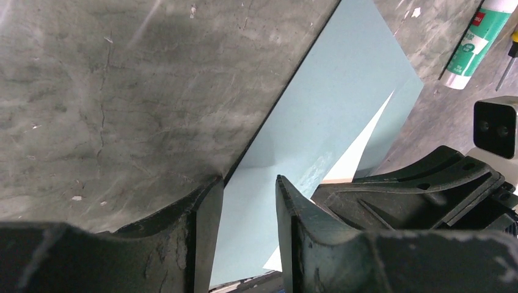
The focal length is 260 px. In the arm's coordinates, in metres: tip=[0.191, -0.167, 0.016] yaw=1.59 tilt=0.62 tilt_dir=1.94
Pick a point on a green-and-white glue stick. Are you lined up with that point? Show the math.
Green-and-white glue stick: at (493, 13)
Spot straight below the gripper: (239, 169)
Offset right in the picture ≈ 0.207 m
Offset up in the picture ≈ 0.064 m
Picture right, in the arm's axes = (cos(yaw), sin(yaw)) = (cos(1.59), sin(1.59)) = (-0.019, 1.000)
Picture up, in the arm's axes = (-sin(yaw), cos(yaw)) = (-1.000, -0.019)
Move = offset right × picture right + offset up × picture up = 0.207 × (-0.019, 1.000) + 0.064 × (-1.000, -0.019) = (-0.068, 0.206) m
Goal = tip + move = (0.191, -0.167) + (-0.068, 0.206) = (0.123, 0.039) m
Distance to move = √((-0.068)² + 0.206²) = 0.217 m
Lined up (within 0.02 m)? 0.217 ≥ 0.02, so no
